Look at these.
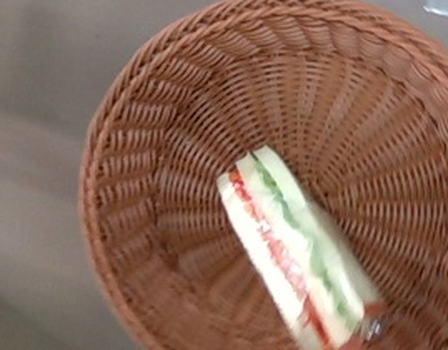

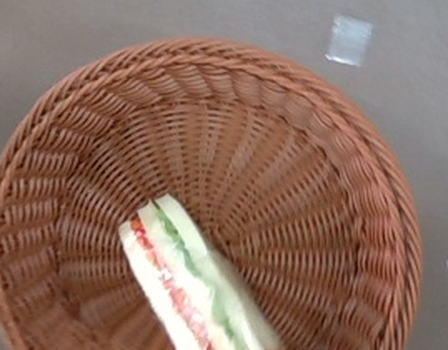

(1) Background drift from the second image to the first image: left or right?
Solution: right
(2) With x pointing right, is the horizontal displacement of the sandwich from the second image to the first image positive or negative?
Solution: positive
